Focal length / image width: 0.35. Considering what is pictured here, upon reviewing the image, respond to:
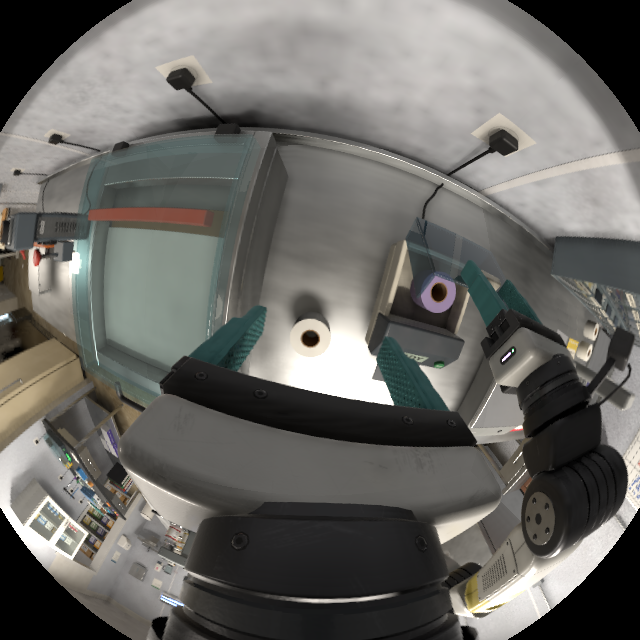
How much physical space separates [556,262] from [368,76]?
23.68 inches

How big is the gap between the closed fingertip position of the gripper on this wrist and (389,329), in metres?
0.203

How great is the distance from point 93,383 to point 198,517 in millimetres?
3276

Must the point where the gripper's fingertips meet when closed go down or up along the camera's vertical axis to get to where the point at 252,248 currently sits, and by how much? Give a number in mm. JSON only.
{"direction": "up", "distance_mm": 121}

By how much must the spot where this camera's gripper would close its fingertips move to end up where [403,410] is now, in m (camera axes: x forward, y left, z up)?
(-0.112, -0.027, -0.021)

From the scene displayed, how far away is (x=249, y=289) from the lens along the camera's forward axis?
359 mm

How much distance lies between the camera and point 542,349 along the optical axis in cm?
10.9

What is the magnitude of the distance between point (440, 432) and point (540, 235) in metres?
0.722

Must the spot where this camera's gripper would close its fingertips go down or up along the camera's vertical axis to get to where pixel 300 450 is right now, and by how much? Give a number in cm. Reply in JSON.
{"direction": "down", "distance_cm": 2.0}

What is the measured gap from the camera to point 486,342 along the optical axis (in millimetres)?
162

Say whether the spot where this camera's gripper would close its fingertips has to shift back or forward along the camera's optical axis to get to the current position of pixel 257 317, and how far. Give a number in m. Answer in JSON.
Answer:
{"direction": "back", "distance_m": 0.032}

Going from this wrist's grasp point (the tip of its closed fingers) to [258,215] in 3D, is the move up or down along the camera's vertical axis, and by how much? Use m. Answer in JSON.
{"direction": "up", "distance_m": 0.166}

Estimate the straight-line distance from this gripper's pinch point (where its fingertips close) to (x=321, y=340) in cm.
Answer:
24.8

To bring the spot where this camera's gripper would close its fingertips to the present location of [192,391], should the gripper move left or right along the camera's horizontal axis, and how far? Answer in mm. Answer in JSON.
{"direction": "left", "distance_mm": 41}

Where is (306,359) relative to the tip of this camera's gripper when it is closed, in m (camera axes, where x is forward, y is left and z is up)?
(0.320, 0.034, -0.078)

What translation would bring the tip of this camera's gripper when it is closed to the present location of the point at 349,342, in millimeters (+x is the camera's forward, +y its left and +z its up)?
(309, -63, -38)

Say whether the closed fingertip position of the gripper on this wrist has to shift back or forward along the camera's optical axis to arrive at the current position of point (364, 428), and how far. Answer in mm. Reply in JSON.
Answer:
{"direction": "back", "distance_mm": 124}

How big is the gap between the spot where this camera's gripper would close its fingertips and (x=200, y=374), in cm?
12.8

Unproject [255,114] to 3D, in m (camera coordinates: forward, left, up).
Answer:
(0.295, 0.127, 0.405)

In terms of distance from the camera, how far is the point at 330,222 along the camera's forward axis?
0.428 m
